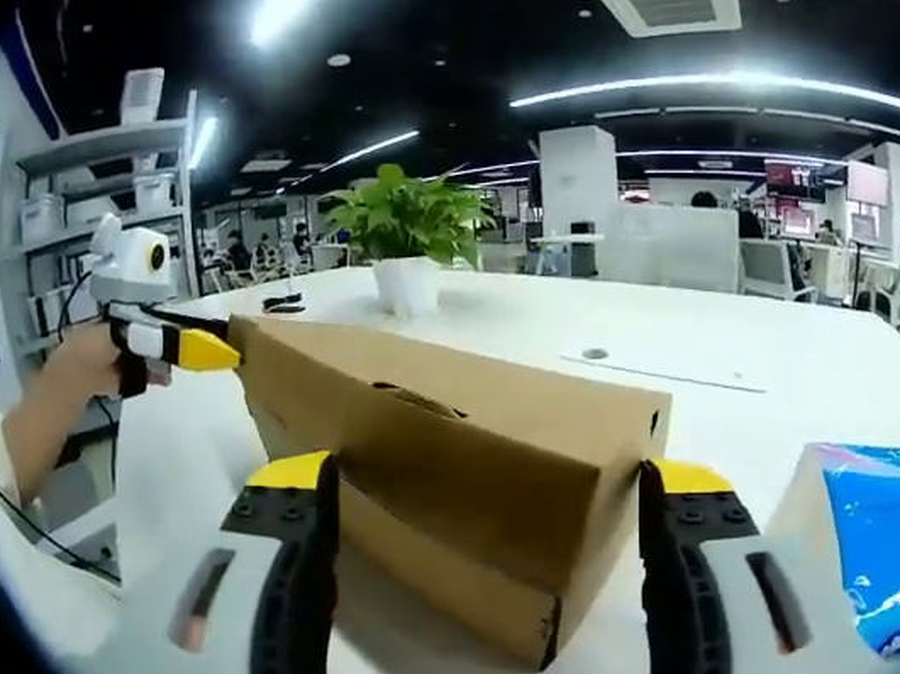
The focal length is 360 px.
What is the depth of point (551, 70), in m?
3.040
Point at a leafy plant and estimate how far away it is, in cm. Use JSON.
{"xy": [399, 215], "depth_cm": 70.7}
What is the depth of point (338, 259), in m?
5.496
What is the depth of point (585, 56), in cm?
268.8
